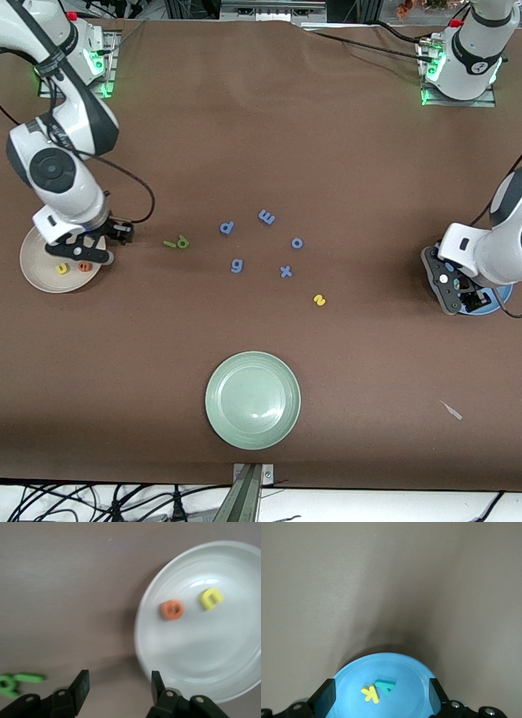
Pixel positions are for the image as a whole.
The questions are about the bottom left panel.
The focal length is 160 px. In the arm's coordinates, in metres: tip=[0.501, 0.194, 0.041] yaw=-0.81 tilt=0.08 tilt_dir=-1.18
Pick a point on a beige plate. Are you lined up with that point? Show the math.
Beige plate: pixel (195, 656)
Where the gripper would land: (120, 659)
Offset right in the image ≈ 0.105 m
Offset up in the image ≈ 0.000 m
Image right, in the arm's axes = (cos(yaw), sin(yaw)) = (cos(-0.81), sin(-0.81)) = (0.689, -0.724)
Image up, in the arm's axes = (-sin(yaw), cos(yaw)) = (0.724, 0.689)
Move = offset right · image right + offset up · image up = 0.105 · (0.689, -0.724) + 0.000 · (0.724, 0.689) = (0.072, -0.076) m
Target = tip + move = (0.501, 0.194) + (0.072, -0.076) = (0.573, 0.118) m
Distance to move = √(0.072² + (-0.076)²) = 0.105 m
Lined up (within 0.02 m)? 0.105 ≥ 0.02, so no
